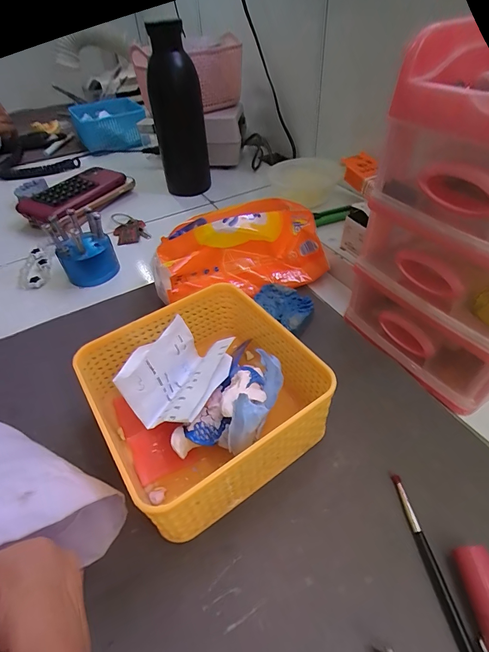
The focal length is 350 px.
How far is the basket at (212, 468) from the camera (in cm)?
23.9
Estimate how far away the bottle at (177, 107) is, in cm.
51.4
